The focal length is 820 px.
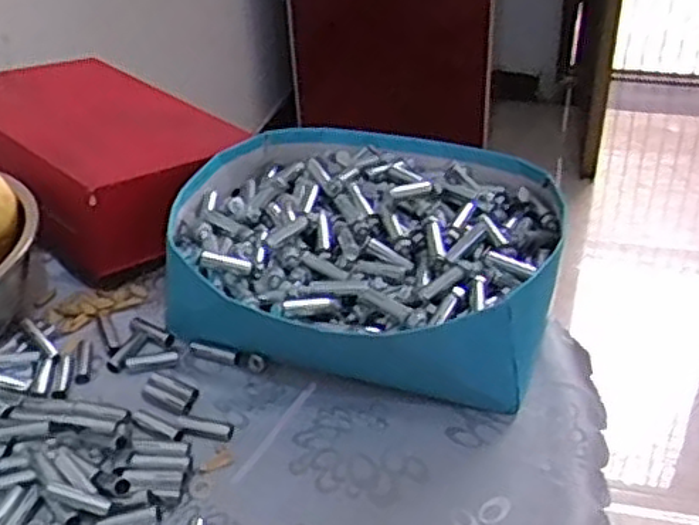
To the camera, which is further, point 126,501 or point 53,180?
point 53,180

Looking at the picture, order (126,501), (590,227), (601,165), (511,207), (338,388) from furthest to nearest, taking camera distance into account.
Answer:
(601,165) → (590,227) → (511,207) → (338,388) → (126,501)

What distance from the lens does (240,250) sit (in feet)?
2.029

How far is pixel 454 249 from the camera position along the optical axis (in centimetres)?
61.3

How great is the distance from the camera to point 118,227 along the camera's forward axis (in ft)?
2.187

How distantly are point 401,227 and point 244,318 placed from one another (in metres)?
0.141

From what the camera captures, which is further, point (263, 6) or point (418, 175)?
point (263, 6)

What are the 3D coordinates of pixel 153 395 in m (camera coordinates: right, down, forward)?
(-0.142, 0.096, 0.602)

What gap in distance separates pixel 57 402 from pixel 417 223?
0.295 metres

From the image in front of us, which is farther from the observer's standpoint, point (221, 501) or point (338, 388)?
point (338, 388)

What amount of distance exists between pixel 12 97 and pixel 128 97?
0.356ft

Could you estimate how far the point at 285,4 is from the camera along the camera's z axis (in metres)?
2.290

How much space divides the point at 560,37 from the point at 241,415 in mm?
2365

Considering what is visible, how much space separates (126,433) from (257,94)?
6.389 feet

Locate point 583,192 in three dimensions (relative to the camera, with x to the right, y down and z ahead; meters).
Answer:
(0.736, -0.221, 2.569)

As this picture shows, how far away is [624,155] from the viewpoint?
8.792 feet

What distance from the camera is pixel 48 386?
61.2 centimetres

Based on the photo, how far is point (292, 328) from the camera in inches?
21.72

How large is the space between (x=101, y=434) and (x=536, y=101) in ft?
8.182

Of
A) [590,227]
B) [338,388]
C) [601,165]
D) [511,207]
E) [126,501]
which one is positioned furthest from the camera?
[601,165]

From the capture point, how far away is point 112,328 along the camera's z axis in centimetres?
67.0

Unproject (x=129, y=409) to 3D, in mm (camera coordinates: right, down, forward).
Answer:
(-156, 105, 592)

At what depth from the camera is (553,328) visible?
0.659m
